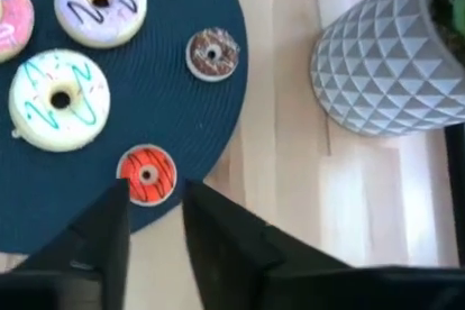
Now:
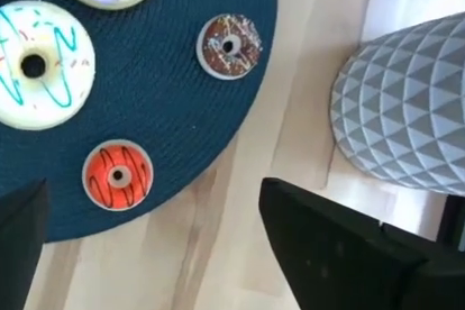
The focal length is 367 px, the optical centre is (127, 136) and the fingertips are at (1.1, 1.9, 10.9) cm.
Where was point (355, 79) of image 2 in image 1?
[324, 55]
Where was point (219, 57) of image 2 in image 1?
[206, 63]
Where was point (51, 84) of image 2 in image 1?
[77, 108]
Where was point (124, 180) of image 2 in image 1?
[153, 177]
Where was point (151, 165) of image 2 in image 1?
[172, 160]
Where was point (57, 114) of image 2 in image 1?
[87, 131]
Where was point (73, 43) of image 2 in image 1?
[88, 74]
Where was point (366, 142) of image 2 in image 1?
[349, 102]
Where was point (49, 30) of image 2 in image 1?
[68, 69]
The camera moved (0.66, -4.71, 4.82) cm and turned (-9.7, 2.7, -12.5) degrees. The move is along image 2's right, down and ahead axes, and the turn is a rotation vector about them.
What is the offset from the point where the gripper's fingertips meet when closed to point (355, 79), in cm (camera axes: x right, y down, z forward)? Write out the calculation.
In image 1: (324, 55)
Lens distortion: small
Corrected for the turn = (324, 55) rotated by (9.7, -2.7, 12.5) degrees = (330, 35)
Disparity in y = 35 - 79 = -44 px
Pixels from centre = 35 - 136 = -101 px
Depth = (focal length * move down - pixels from centre * move ahead) / disparity = (367 * (-4.71) - (-101) * 4.82) / (-44) = (-1728.57 - (-486.82)) / (-44) = -1241.75 / (-44) = 28.2 cm
Right of the camera ≈ 17.8 cm
Down from the camera ≈ -4.5 cm
Offset = (right, down, depth) - fingertips = (17.8, -4.5, 28.2) - (1.1, 1.9, 10.9) = (16.7, -6.4, 17.3) cm
Between the fingers? no
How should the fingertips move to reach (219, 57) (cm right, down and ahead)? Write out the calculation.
In image 1: (206, 63)
Lens distortion: small
Corrected for the turn = (206, 63) rotated by (9.7, -2.7, 12.5) degrees = (213, 15)
Disparity in y = 15 - 57 = -42 px
Pixels from centre = 15 - 136 = -121 px
Depth = (focal length * move down - pixels from centre * move ahead) / disparity = (367 * (-4.71) - (-121) * 4.82) / (-42) = (-1728.57 - (-583.22)) / (-42) = -1145.35 / (-42) = 27.3 cm
Right of the camera = (x - centre x) * depth / focal length = (219 - 127) * 27.3 / 367 = 6.8 cm
Down from the camera = (y - centre y) * depth / focal length = (57 - 136) * 27.3 / 367 = -5.9 cm
Offset = (right, down, depth) - fingertips = (6.8, -5.9, 27.3) - (1.1, 1.9, 10.9) = (5.7, -7.8, 16.4) cm
Between the fingers? no
